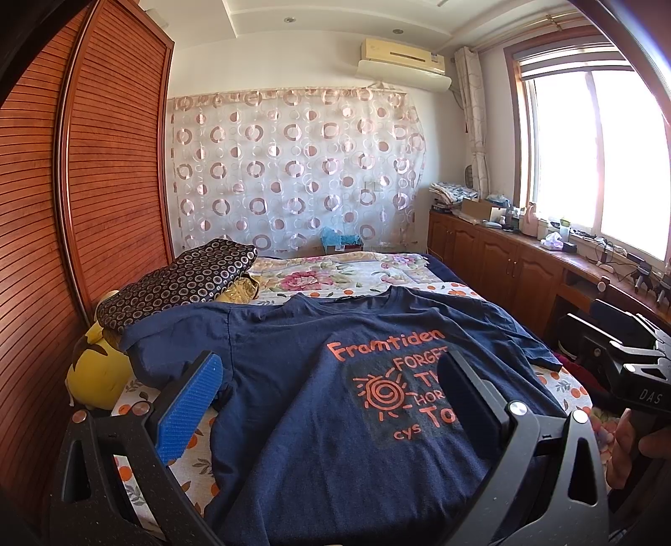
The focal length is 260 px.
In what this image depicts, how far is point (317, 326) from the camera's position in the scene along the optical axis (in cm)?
40.7

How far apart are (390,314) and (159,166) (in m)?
1.247

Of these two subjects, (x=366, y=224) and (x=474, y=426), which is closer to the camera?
(x=474, y=426)

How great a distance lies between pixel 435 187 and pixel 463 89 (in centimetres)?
101.4

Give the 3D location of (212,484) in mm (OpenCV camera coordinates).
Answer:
(-104, 181, 164)

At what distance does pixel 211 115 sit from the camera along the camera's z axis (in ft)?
5.284

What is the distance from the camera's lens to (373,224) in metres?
2.161

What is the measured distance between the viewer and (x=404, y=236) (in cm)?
221.7

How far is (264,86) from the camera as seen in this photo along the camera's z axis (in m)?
1.611

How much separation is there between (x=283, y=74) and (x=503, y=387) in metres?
2.335

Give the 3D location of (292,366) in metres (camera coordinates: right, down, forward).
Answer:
(-0.047, 0.107, 0.324)

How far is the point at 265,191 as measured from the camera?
1.949 metres

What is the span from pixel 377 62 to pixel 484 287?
187.3cm

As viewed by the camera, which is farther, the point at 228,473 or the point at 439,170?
the point at 439,170

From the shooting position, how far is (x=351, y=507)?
0.500 feet

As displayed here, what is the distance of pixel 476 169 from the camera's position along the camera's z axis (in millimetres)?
1801

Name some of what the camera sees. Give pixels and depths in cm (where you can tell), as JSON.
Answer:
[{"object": "dark circle-patterned pillow", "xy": [180, 282], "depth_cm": 37.1}, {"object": "wooden wardrobe", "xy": [84, 189]}, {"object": "bed", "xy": [336, 273], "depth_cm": 131.9}, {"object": "navy T-shirt", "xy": [302, 378], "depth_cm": 30.3}, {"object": "yellow plush toy", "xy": [97, 374]}]

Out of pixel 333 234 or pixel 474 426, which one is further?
pixel 333 234
